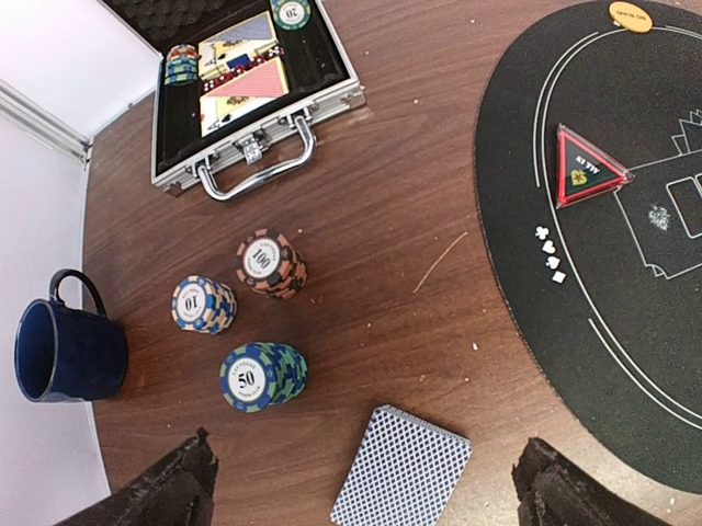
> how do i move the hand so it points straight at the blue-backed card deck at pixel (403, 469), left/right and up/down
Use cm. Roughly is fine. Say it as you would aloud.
Right: two centimetres / down: eleven centimetres.
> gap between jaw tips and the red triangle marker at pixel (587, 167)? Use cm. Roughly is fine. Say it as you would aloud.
Twenty-five centimetres.
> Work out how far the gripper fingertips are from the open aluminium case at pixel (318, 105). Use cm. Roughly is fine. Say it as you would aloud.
Twenty-seven centimetres.
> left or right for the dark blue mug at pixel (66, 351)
Left.
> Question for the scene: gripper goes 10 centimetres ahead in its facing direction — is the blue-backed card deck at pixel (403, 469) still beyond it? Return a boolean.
False
